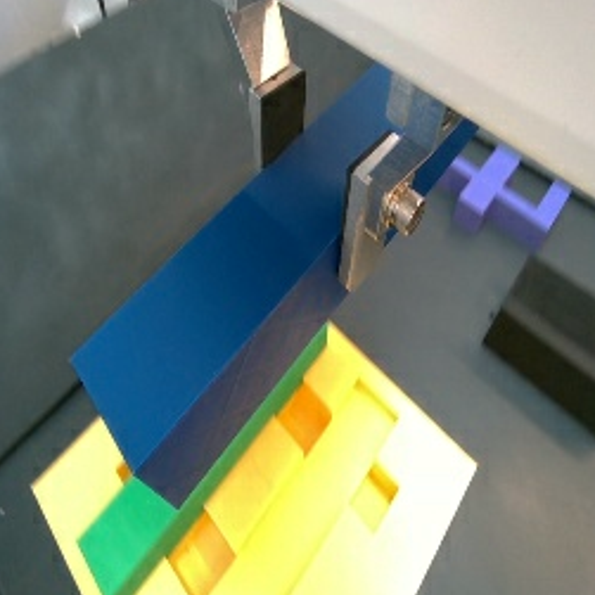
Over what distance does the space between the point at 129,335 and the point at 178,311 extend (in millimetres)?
17

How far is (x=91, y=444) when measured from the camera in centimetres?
27.8

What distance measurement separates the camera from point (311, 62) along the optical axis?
1.647ft

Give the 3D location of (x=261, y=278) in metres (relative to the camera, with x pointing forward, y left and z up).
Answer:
(0.134, 0.013, 0.005)

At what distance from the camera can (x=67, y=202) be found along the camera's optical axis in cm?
34.5

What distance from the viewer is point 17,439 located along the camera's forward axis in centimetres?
32.7

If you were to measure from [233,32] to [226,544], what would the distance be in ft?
0.829

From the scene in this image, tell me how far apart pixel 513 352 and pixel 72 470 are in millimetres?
387

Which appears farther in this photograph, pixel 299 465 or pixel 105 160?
pixel 105 160

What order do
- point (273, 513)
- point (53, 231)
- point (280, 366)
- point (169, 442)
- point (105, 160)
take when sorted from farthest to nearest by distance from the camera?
point (105, 160)
point (53, 231)
point (273, 513)
point (280, 366)
point (169, 442)

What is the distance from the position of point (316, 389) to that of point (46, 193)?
0.919ft

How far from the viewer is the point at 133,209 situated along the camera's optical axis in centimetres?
37.8

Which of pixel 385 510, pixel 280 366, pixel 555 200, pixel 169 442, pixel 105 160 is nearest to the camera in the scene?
pixel 169 442

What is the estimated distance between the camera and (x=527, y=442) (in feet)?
1.096

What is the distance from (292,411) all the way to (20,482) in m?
0.243

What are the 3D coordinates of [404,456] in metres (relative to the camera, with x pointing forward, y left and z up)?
(0.275, -0.079, -0.088)

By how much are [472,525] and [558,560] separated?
6.4 cm

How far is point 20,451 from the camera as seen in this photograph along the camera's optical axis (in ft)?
1.080

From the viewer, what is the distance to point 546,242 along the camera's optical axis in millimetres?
444

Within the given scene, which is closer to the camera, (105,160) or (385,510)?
(385,510)

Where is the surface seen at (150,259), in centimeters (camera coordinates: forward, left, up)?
(38.8, 15.5, 3.0)

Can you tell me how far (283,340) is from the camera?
0.476 feet

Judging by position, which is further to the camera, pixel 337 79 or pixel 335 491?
pixel 337 79
